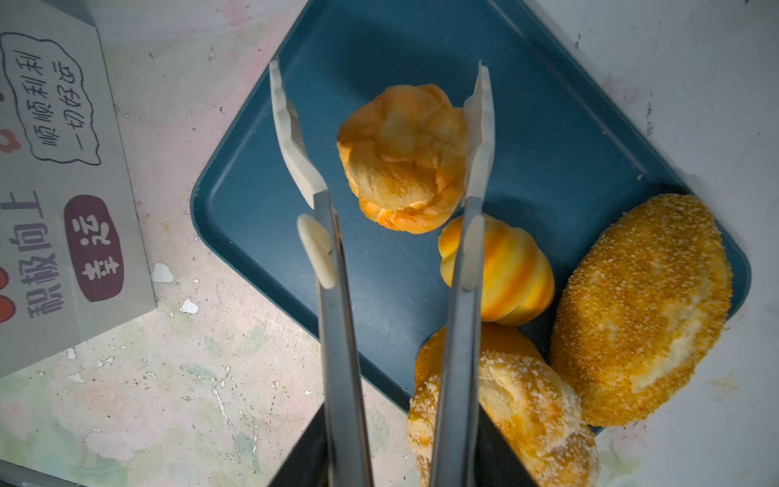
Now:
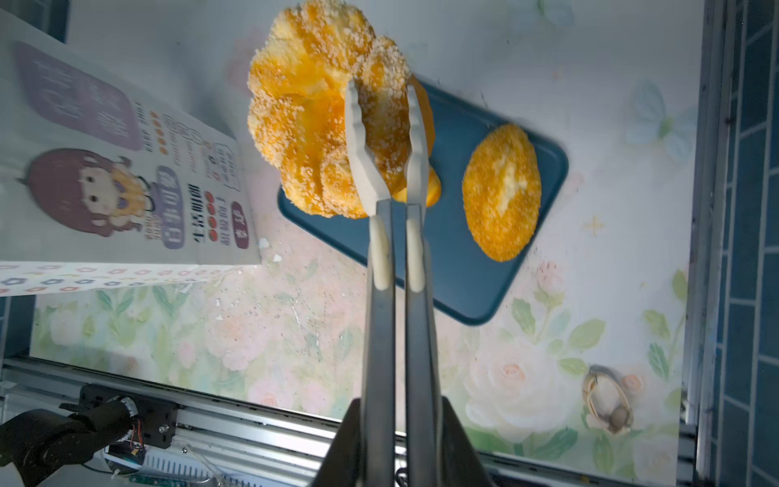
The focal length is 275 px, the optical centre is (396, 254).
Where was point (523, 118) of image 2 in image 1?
[699, 179]
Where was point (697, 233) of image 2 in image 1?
out of view
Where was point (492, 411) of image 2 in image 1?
out of view
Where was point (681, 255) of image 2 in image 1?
out of view
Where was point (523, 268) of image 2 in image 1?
hidden
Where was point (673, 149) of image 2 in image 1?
out of view
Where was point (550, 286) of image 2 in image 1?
[626, 449]
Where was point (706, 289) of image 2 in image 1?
out of view
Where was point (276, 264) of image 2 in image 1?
[187, 317]
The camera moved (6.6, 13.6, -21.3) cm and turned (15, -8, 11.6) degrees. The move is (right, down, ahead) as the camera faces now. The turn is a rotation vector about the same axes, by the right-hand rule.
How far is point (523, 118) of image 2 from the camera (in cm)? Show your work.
In image 1: (699, 179)
Lens distortion: small
With the camera's turn undone = (699, 179) rotated by (-15, 8, -11.6) degrees = (754, 177)
Disparity in x = 754 − 523 = 231 px
Pixels from centre = 754 − 396 = 358 px
Depth = (focal length × move right − pixels from centre × move ahead) / disparity = (275 × 6.6 − 358 × (-21.3)) / 231 = (1815 − (-7625.4)) / 231 = 9440.4 / 231 = 40.9 cm
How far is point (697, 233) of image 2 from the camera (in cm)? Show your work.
In image 1: out of view, so can't triangulate
Depth by eye ≈ 36.8 cm
